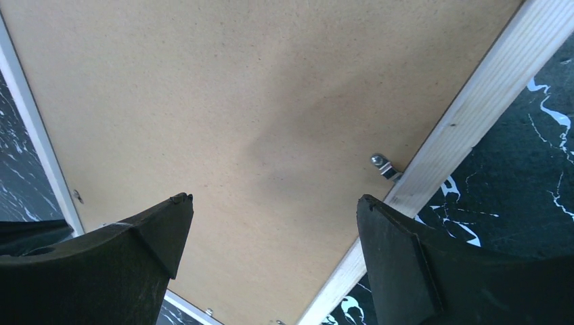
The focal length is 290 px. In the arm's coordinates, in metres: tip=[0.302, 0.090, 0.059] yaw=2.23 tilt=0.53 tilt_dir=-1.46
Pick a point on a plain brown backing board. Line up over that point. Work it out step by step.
Plain brown backing board: at (232, 101)
Going straight down, the gripper lands at: (305, 158)
Error right in the picture ≈ -0.050 m
Error up in the picture ≈ 0.029 m
Picture right, in the arm's axes = (cos(yaw), sin(yaw)) = (cos(2.23), sin(2.23)) = (-0.612, 0.790)
Picture up, in the arm's axes = (-sin(yaw), cos(yaw)) = (-0.790, -0.612)
Move = error right * picture right + error up * picture up = -0.050 * (-0.612, 0.790) + 0.029 * (-0.790, -0.612) = (0.008, -0.057) m
New position = tip + move = (0.302, 0.090) + (0.008, -0.057) = (0.310, 0.033) m
Length of the move = sqrt(0.008^2 + (-0.057)^2) = 0.058 m
Lined up before moving (within 0.02 m)? 0.058 >= 0.02, so no
